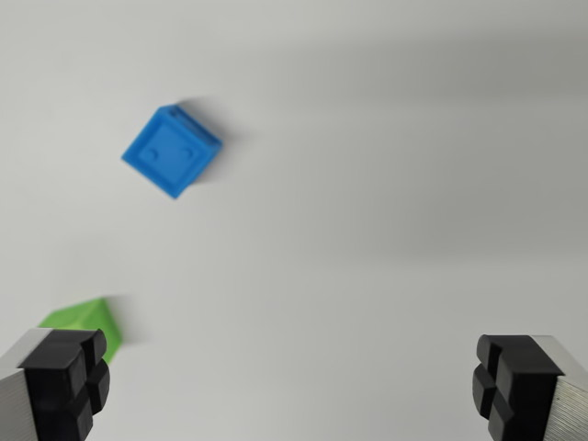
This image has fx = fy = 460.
Is the spot at pixel [473, 163] out past 200 millimeters from the camera?
=> yes
Is the spot at pixel [546, 284] nearer to the camera than the spot at pixel [16, 48], or the other way round?
=> spot at pixel [16, 48]
Find the depth of the spot at pixel [561, 66]. Measure in millimeters. Digits only.
=> 409
How far does the camera sit from the spot at pixel [426, 272] in millimeters? Digits only.
=> 461
Give me the depth of the spot at pixel [364, 124]. Measure in millimeters. Digits only.
=> 419
How far back from the lens is the spot at pixel [480, 16] in millimeters? Digits only.
=> 396
